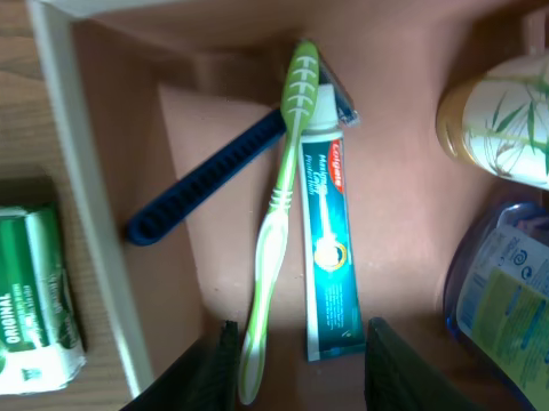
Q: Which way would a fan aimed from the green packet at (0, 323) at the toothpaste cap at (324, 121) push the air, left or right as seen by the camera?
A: right
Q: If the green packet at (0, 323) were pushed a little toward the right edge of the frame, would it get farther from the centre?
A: no
